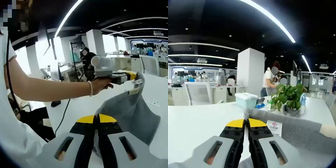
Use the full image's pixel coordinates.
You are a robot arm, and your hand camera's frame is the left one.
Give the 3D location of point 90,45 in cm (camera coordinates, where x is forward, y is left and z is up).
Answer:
(432.3, -36.0, 250.7)

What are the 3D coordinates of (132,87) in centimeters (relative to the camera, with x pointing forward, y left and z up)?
(57.3, -44.1, -3.7)

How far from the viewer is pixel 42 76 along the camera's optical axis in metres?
4.160

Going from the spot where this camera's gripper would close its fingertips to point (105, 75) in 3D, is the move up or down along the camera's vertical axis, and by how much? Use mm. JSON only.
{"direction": "up", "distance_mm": 81}

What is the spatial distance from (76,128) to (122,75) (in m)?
0.242

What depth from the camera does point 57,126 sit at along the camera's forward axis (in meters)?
0.380

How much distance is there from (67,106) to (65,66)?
2.629 meters

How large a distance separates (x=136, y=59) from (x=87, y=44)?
3626mm

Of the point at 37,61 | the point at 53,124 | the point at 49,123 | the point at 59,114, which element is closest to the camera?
the point at 53,124

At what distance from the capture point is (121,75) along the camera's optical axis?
9.70 inches

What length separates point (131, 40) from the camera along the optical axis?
15.843 ft

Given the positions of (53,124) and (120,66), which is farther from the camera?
(120,66)

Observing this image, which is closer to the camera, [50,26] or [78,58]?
[78,58]

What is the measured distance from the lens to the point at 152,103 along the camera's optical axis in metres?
0.328

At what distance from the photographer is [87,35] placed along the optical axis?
4219mm

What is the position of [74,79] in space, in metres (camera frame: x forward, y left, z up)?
(3.049, 0.385, 0.194)

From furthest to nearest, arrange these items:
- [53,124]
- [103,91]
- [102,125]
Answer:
[103,91] → [53,124] → [102,125]

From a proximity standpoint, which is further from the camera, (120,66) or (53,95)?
(120,66)

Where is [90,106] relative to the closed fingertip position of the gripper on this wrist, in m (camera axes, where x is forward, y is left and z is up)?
(0.381, -0.012, -0.107)

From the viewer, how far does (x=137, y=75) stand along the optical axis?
254mm

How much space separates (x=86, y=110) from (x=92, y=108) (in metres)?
0.041

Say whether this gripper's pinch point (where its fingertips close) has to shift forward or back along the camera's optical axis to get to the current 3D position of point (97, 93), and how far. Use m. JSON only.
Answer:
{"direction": "forward", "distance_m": 0.136}

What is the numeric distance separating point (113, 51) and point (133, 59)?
321.4cm

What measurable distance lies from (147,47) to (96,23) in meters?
4.051

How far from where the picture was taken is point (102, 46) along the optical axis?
4258 millimetres

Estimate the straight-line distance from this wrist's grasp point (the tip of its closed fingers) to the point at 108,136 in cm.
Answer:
7.2

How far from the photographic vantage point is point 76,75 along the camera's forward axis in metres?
2.123
